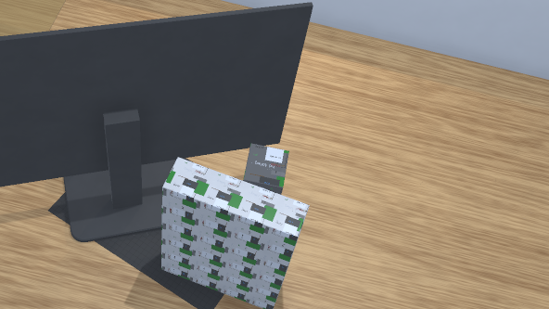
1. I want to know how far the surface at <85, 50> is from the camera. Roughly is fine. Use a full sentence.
The surface at <85, 50> sits 102 cm from the camera.
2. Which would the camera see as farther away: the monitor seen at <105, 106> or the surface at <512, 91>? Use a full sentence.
Of the monitor seen at <105, 106> and the surface at <512, 91>, the more distant from the viewpoint is the surface at <512, 91>.
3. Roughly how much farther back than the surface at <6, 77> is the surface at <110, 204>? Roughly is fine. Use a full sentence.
Seen from the camera, the surface at <110, 204> lies further off than the surface at <6, 77> by about 34 cm.
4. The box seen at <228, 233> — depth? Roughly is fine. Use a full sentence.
The range from the camera to the box seen at <228, 233> is 112 cm.
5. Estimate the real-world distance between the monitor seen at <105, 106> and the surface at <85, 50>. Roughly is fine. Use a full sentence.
Taking depth into account, the monitor seen at <105, 106> and the surface at <85, 50> are 14 cm apart.
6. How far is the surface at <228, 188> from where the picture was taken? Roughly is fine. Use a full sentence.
The photo places the surface at <228, 188> at a depth of 109 cm.
